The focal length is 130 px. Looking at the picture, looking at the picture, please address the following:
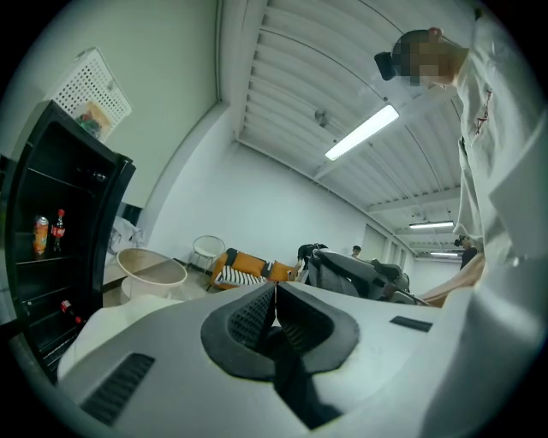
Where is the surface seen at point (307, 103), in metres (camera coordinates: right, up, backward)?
(0.466, 1.636, -1.447)

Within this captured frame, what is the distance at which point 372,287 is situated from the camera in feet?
0.450

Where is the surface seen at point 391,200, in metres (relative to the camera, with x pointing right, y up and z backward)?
(2.874, 0.427, -2.533)

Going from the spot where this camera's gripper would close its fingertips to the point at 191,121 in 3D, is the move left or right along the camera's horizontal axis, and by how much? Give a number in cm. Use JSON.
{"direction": "left", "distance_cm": 105.9}

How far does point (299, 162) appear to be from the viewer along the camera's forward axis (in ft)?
9.070

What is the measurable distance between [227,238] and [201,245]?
494mm

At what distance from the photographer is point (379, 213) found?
10.656 feet

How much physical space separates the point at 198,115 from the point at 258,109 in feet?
3.399

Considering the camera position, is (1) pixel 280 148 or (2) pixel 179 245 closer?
(2) pixel 179 245

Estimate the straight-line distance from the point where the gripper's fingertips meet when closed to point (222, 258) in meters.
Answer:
2.040

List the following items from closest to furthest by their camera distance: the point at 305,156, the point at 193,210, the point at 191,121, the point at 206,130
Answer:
1. the point at 191,121
2. the point at 206,130
3. the point at 193,210
4. the point at 305,156

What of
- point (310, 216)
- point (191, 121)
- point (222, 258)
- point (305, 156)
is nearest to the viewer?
point (191, 121)

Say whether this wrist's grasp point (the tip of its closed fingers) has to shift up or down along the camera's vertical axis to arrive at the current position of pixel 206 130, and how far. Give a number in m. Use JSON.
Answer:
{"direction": "up", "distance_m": 1.217}

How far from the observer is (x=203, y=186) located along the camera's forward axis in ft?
7.133

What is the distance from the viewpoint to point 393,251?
3816 millimetres

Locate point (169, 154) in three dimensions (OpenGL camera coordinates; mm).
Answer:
(-1236, 744, -1169)

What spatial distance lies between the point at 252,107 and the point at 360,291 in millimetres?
2661

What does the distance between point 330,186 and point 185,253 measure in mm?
3424

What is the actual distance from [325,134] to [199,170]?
2110mm

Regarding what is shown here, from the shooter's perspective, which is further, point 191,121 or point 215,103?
point 215,103

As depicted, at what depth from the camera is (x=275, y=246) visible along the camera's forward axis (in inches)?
101.90

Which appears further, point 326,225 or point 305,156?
point 326,225

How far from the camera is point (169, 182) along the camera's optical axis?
1224 millimetres

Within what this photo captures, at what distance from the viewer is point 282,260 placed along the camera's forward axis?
8.507ft

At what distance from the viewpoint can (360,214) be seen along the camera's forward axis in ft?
11.052

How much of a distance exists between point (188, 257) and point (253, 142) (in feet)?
8.665

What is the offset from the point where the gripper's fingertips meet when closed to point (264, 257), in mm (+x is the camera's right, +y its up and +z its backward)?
(-224, -747, -2392)
